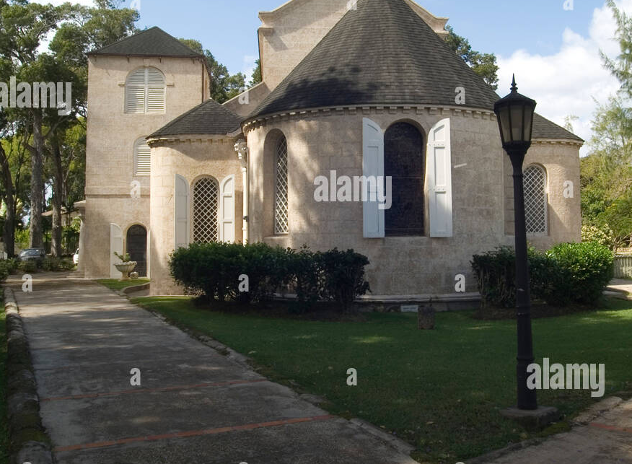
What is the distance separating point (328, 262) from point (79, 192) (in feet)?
196

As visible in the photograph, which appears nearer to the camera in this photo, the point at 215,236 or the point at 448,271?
the point at 448,271

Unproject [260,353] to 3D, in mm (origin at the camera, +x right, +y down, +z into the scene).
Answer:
(-955, 2113, 11368)

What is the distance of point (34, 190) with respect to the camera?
45237mm

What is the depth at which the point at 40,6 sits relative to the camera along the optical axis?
154 feet

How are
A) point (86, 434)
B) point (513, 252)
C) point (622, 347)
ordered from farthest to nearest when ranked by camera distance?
point (513, 252)
point (622, 347)
point (86, 434)

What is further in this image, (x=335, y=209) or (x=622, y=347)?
(x=335, y=209)

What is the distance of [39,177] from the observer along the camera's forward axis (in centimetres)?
4505

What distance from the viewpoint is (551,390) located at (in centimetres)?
859

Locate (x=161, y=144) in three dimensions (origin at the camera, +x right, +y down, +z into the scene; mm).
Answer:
(-5842, -3313, 24788)

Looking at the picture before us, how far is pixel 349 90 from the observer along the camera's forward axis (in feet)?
61.4

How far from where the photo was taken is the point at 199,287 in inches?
726

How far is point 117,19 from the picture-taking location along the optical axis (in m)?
50.9

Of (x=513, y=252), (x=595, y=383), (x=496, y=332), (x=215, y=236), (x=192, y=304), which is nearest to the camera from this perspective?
(x=595, y=383)

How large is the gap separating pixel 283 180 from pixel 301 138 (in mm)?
1855

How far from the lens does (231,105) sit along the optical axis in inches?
1107

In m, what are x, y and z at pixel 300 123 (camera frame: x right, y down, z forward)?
(-0.45, -3.25, 19.24)

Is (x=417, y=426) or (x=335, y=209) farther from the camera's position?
(x=335, y=209)

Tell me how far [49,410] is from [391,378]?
445 centimetres

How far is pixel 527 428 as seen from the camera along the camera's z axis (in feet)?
22.4

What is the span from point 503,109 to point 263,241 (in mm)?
13823

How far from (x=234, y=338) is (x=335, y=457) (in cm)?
735

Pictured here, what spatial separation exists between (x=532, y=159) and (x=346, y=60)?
357 inches
